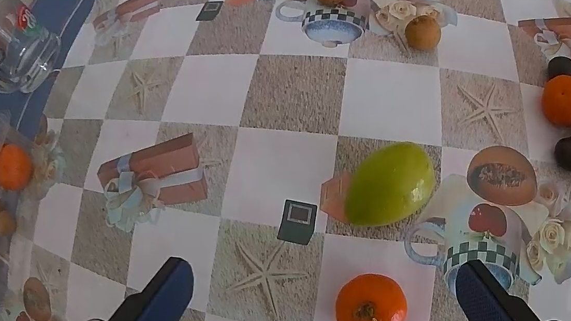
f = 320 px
A vertical line sweeps across the photo from left to right. Which does it reach last, the small brown fruit at (x=424, y=32) or the orange at (x=565, y=100)?
Answer: the orange
Someone told to hand over the right one of the small brown fruit at (x=424, y=32) and the orange at (x=565, y=100), as seen in this photo, gives the small brown fruit at (x=424, y=32). Was that wrong?
Answer: yes
Turn the image upside down: which of the small brown fruit at (x=424, y=32) or the green fruit at (x=392, y=181) would now appear lower?
Answer: the small brown fruit
Which side of the frame should the arm head for if it wants to avoid the green fruit at (x=392, y=181): left or right?
Answer: left
